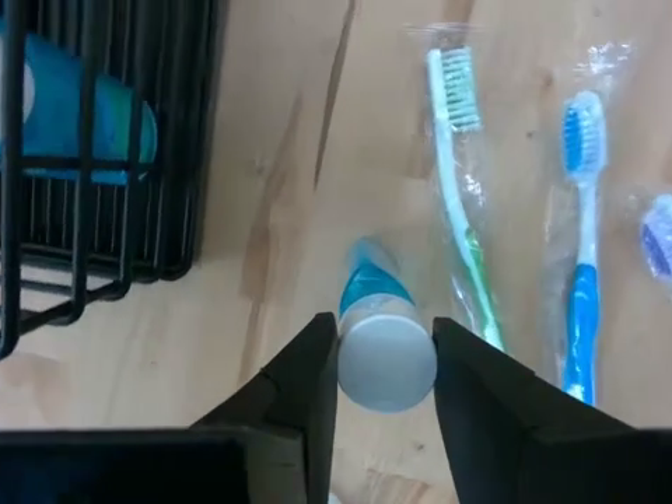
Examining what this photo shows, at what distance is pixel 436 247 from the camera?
18.5cm

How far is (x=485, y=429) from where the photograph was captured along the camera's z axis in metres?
0.071

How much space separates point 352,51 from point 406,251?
82mm

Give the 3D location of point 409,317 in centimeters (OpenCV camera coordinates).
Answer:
(1.6, 1.4, 9.8)

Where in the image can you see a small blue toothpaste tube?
(371, 286)

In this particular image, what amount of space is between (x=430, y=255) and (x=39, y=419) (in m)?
0.190

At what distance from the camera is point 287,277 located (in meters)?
0.190

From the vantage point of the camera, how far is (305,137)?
7.16 inches

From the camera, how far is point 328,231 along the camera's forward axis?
186 mm

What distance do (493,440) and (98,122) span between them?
0.123 m

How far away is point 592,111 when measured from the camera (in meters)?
0.165

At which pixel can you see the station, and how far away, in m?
(56, 223), 0.182 m

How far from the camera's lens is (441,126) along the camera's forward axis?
171mm

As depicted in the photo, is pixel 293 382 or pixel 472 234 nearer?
pixel 293 382

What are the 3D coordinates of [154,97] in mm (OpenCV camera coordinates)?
(-63, -54, 159)

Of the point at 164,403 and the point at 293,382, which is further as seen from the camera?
the point at 164,403

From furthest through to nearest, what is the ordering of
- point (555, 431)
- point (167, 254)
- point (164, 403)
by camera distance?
point (164, 403), point (167, 254), point (555, 431)

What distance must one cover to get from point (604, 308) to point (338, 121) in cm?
13.3

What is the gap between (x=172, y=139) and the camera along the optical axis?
0.161 meters
